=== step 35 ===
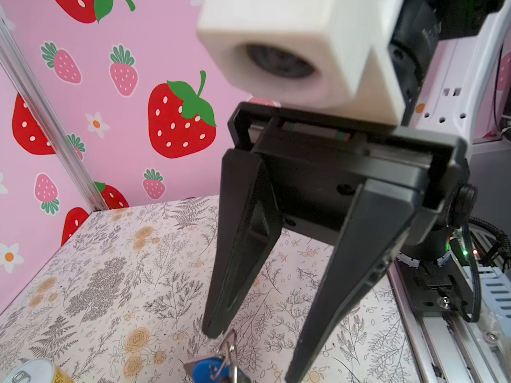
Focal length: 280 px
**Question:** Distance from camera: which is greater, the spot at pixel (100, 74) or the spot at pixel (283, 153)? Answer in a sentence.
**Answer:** The spot at pixel (100, 74) is farther.

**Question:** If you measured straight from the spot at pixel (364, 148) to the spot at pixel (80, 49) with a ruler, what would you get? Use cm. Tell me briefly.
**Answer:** About 72.6 centimeters, straight-line.

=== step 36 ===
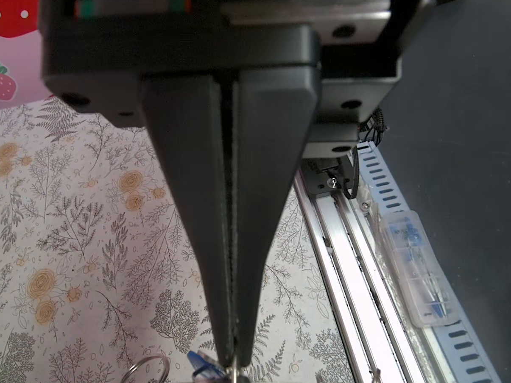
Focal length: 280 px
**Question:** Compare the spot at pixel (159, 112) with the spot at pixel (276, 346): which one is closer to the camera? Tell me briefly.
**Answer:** The spot at pixel (159, 112).

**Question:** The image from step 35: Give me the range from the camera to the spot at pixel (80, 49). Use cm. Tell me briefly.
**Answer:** Maybe 63.9 centimeters.

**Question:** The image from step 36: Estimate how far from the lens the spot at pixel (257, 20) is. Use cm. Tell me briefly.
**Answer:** Around 7.9 centimeters.

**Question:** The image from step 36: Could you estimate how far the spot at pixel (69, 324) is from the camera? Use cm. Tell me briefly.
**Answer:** Around 32.5 centimeters.

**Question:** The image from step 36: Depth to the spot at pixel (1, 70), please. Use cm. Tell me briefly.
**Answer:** 56.7 centimeters from the camera.

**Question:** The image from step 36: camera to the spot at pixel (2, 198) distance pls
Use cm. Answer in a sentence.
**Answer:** I'd estimate 43.8 centimeters.

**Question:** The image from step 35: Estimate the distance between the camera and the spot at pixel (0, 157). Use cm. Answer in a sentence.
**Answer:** I'd estimate 60.2 centimeters.

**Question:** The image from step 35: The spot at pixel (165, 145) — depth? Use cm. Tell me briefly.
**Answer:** Around 72.8 centimeters.

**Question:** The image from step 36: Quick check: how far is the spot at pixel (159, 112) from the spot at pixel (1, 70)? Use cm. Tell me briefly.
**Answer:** About 72.6 centimeters, straight-line.

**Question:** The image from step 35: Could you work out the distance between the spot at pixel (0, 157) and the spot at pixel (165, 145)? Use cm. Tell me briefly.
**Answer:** Straight line: 35.9 centimeters.

